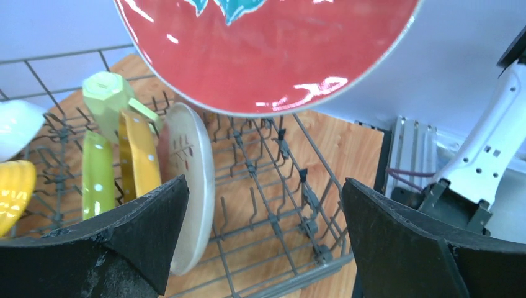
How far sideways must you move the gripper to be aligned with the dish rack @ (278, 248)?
right: 1.9 centimetres

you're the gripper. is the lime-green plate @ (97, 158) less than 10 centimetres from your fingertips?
nope

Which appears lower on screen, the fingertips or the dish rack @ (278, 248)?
the dish rack @ (278, 248)

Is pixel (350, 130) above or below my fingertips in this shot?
above

